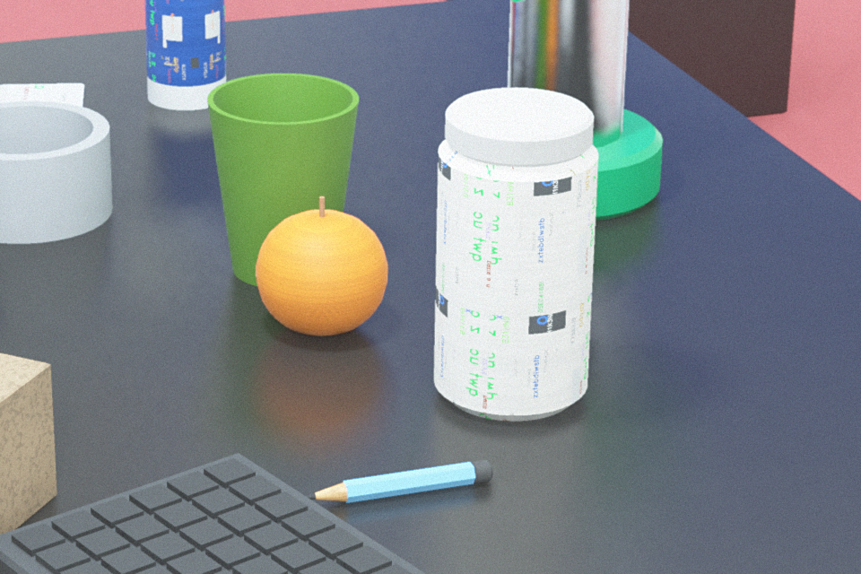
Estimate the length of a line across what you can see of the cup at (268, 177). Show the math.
Real size ≈ 6.7 cm
Edge pixels: (219, 185), (349, 166)
Apparent size = √((349 − 219)² + (185 − 166)²) = 131 px
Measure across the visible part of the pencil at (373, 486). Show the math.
Real size ≈ 8.3 cm
Edge pixels: (308, 497), (491, 469)
Apparent size = √((491 − 308)² + (497 − 469)²) = 185 px
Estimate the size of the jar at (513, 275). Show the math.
Real size ≈ 15.3 cm
Edge pixels: (508, 420), (520, 88)
Apparent size = √((520 − 508)² + (420 − 88)²) = 332 px
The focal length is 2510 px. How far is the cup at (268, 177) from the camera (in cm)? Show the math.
Depth = focal length × real size / apparent size = 2510 × 6.7 / 131 = 128.4 cm
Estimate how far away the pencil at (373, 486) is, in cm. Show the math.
Depth = focal length × real size / apparent size = 2510 × 8.3 / 185 = 112.6 cm
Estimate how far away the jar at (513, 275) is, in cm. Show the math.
Depth = focal length × real size / apparent size = 2510 × 15.3 / 332 = 115.7 cm
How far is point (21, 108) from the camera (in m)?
1.405
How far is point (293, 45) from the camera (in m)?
1.662
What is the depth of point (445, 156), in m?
1.134
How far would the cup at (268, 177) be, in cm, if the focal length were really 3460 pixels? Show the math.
Depth = focal length × real size / apparent size = 3460 × 6.7 / 131 = 177.0 cm
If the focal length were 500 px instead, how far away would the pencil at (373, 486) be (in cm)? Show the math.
Depth = focal length × real size / apparent size = 500 × 8.3 / 185 = 22.4 cm
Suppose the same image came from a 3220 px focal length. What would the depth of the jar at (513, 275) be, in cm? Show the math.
Depth = focal length × real size / apparent size = 3220 × 15.3 / 332 = 148.4 cm
